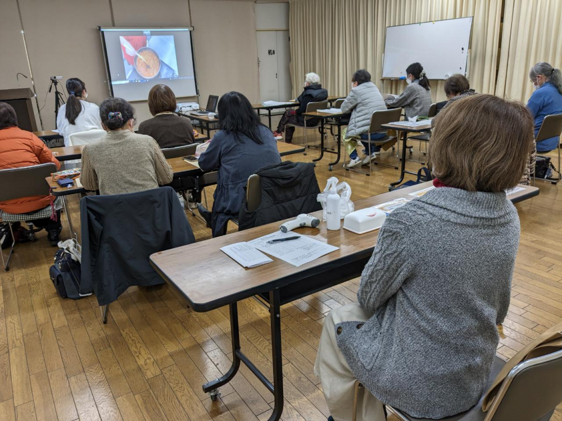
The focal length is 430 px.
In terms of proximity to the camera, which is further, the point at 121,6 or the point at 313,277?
the point at 121,6

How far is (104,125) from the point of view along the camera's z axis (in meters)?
2.55

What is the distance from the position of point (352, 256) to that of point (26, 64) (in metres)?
7.80

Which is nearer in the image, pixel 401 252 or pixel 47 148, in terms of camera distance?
pixel 401 252

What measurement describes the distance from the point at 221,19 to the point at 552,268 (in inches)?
313

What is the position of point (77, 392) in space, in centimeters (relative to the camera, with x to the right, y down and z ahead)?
(-90, 81, 191)

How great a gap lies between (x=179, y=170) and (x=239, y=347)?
4.97ft

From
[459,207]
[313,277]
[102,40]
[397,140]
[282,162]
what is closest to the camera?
[459,207]

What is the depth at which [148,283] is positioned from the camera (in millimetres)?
2367

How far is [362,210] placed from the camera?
1812 millimetres

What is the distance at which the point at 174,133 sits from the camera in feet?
11.8

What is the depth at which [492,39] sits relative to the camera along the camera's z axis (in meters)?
6.20

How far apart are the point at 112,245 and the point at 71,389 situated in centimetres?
70

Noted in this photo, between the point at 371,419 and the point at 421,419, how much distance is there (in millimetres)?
188

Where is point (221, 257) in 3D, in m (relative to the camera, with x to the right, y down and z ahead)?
(-0.21, 0.17, 1.54)

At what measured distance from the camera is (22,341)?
2.31 metres

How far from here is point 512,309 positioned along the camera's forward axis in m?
2.39

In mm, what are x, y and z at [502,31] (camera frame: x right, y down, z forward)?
(3150, -2551, 6125)

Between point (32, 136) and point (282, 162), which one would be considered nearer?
point (282, 162)

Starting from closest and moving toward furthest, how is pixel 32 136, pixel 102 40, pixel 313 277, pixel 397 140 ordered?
pixel 313 277 → pixel 32 136 → pixel 397 140 → pixel 102 40

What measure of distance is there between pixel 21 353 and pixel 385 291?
2028mm

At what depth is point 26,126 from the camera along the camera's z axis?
6078mm

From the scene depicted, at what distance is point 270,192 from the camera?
2.12m
